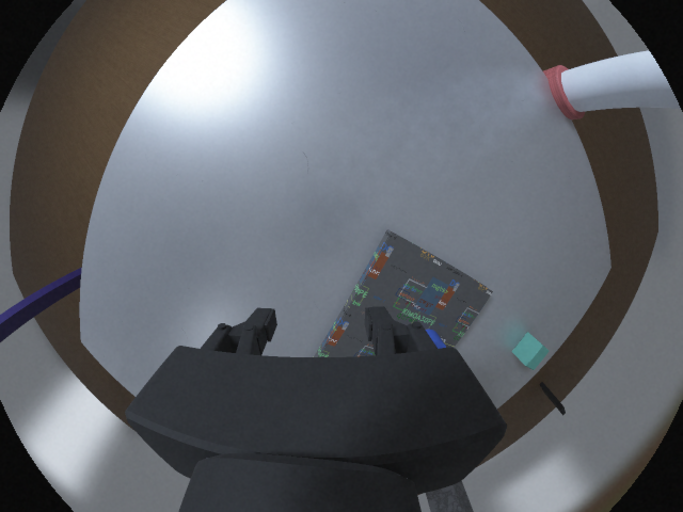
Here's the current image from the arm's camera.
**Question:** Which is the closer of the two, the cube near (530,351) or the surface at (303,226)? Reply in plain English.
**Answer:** Between the surface at (303,226) and the cube near (530,351), the nearer to the camera turns out to be the surface at (303,226).

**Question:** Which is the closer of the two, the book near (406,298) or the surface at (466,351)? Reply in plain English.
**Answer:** Between the surface at (466,351) and the book near (406,298), the nearer to the camera turns out to be the book near (406,298).

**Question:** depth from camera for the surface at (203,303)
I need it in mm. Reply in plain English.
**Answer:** Measured from the camera, the surface at (203,303) is 239 mm away.

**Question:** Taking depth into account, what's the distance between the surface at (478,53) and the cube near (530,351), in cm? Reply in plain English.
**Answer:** The distance from the surface at (478,53) to the cube near (530,351) is 43.2 cm.

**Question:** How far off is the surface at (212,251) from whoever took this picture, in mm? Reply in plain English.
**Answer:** Along the camera's viewing axis, the surface at (212,251) is 221 mm out.

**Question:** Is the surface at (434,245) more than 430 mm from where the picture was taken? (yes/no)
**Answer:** No.

